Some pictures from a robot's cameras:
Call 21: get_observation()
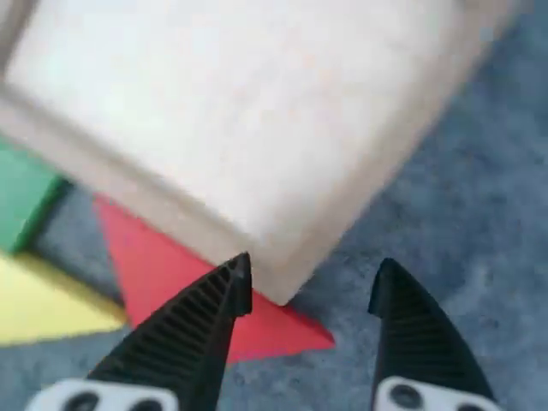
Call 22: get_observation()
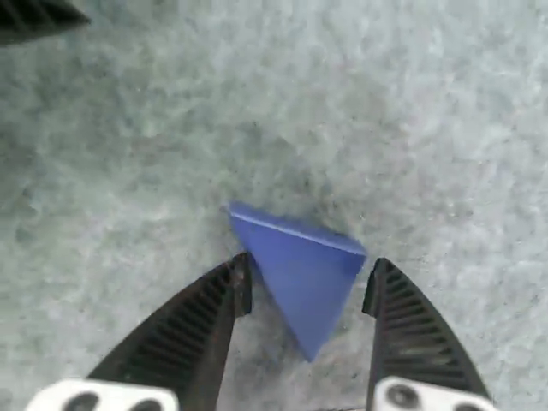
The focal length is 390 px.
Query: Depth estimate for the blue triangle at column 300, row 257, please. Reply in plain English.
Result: The blue triangle at column 300, row 257 is at a depth of 0.121 m.
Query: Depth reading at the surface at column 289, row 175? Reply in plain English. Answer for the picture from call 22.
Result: From where the picture was taken, the surface at column 289, row 175 is about 0.121 m away.
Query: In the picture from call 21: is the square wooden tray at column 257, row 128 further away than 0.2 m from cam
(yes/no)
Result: No.
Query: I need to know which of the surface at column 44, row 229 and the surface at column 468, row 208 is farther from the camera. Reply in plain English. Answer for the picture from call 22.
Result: Between the surface at column 468, row 208 and the surface at column 44, row 229, the one that lies farther from the camera is the surface at column 468, row 208.
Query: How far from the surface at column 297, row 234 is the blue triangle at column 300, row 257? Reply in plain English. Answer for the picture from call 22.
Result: The blue triangle at column 300, row 257 and the surface at column 297, row 234 sit about 0.008 m from each other.
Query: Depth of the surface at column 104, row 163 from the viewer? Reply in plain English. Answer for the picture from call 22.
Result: In camera coordinates, the surface at column 104, row 163 has a depth of 0.108 m.
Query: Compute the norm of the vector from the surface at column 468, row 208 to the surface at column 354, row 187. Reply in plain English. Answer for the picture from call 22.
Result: The 3D distance between the surface at column 468, row 208 and the surface at column 354, row 187 comes to 0.046 m.
